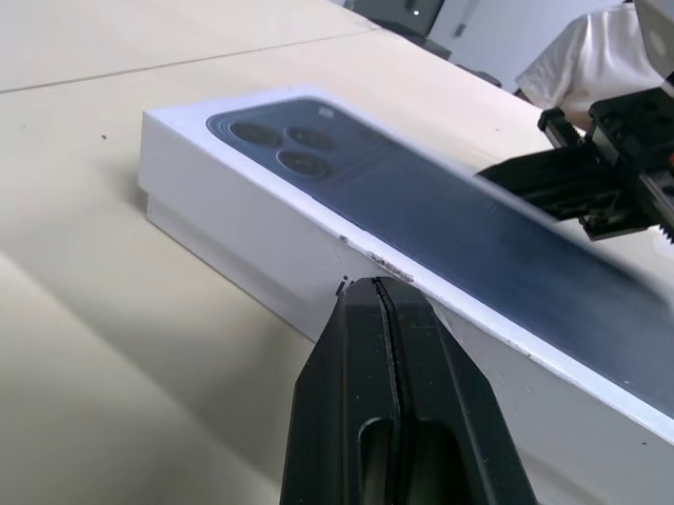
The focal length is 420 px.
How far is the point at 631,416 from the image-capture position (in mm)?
86

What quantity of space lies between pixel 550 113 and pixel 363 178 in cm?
11.8

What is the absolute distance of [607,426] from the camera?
0.09m

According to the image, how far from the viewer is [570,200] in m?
0.17

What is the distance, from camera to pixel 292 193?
0.11 meters

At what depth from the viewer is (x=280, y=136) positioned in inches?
5.26

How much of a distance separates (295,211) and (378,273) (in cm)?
2.6

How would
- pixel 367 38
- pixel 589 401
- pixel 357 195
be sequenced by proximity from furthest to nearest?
pixel 367 38, pixel 357 195, pixel 589 401

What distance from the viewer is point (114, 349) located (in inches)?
4.03

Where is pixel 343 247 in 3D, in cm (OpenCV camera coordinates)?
(0.1, -0.2, 10.1)

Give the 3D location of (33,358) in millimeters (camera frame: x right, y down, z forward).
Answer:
(-71, 24, 95)

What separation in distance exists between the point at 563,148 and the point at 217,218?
0.483 feet

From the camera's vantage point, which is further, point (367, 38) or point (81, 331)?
point (367, 38)

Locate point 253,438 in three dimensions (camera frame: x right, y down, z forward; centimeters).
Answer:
(-2.0, 4.4, 9.8)

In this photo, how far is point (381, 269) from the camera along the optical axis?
99 millimetres

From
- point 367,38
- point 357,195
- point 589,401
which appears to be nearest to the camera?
point 589,401

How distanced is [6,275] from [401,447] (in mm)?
110

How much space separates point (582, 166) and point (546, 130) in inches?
1.32

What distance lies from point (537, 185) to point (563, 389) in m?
0.10

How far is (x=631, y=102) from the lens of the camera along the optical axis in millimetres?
169

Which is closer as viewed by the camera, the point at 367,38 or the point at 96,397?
the point at 96,397

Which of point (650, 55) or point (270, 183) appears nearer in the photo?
point (270, 183)

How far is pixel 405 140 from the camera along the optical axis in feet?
0.57
